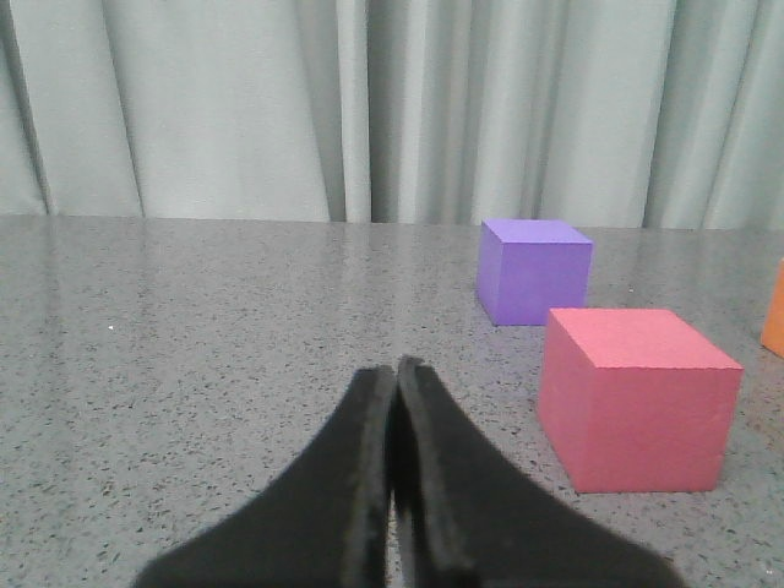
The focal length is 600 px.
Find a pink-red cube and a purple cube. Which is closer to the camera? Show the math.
Pink-red cube: pixel (638, 392), depth ≈ 23.7 cm
Purple cube: pixel (534, 262), depth ≈ 39.7 cm
Depths: 23.7 < 39.7
Closer to the camera: pink-red cube
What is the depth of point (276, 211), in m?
0.656
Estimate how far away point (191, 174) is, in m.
0.641
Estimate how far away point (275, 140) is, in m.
0.631
